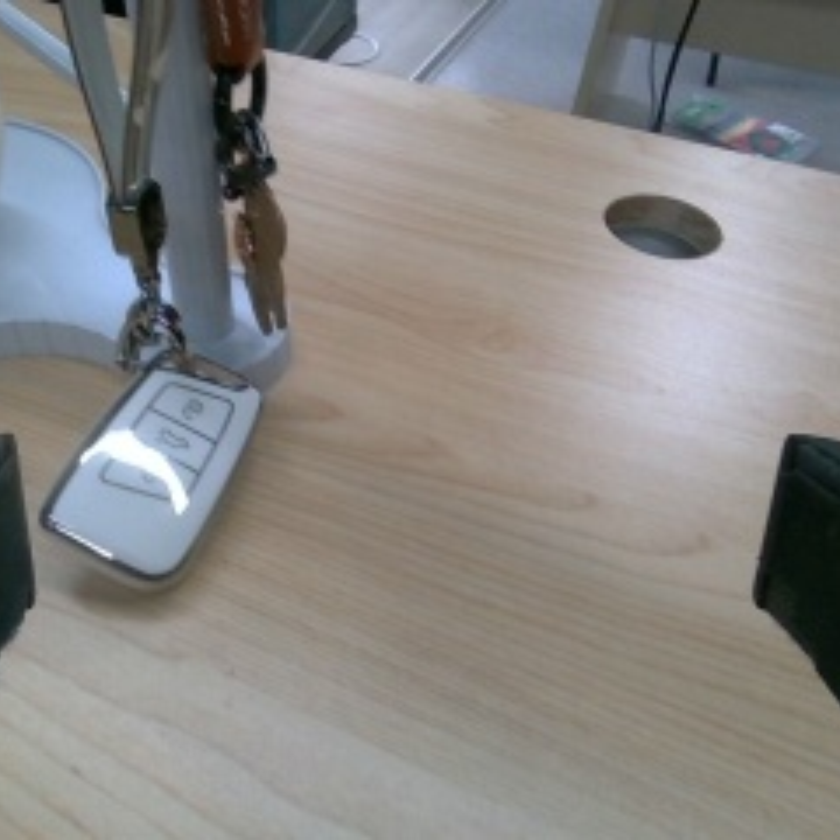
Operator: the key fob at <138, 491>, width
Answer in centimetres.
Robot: Maybe 3.8 cm.
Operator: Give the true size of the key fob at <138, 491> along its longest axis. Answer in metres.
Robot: Around 0.065 m long.
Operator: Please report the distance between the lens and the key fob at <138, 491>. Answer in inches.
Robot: About 7.7 in from the camera.
